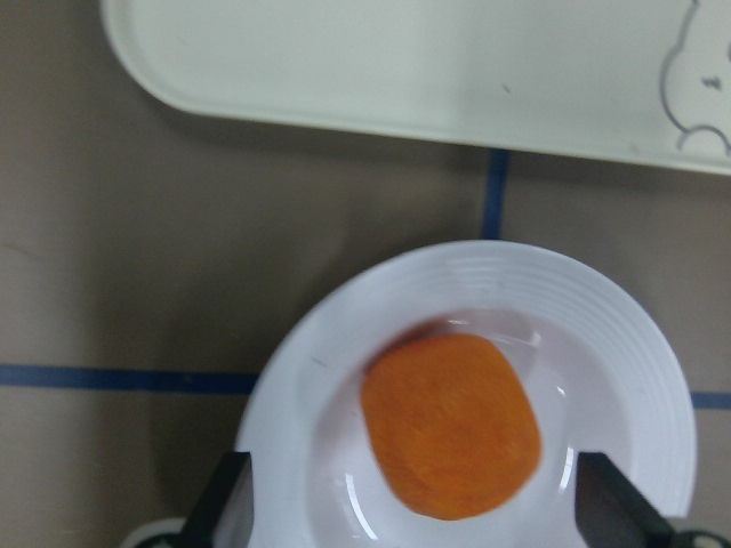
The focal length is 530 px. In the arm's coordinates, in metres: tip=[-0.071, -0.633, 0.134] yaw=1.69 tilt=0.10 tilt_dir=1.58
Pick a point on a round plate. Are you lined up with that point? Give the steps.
Round plate: pixel (597, 368)
Spot straight below the gripper: (376, 377)
Error right in the image ≈ 0.116 m
Error up in the image ≈ -0.004 m
Image right, in the arm's axes = (cos(yaw), sin(yaw)) = (cos(1.69), sin(1.69)) = (-0.119, 0.993)
Image up, in the arm's axes = (-sin(yaw), cos(yaw)) = (-0.993, -0.119)
Move = error right × image right + error up × image up = 0.116 × (-0.119, 0.993) + (-0.004) × (-0.993, -0.119) = (-0.010, 0.116) m
Target = tip + move = (-0.071, -0.633) + (-0.010, 0.116) = (-0.081, -0.517) m
Distance to move = √((-0.010)² + 0.116²) = 0.116 m
Lined up (within 0.02 m)? 0.116 ≥ 0.02, so no
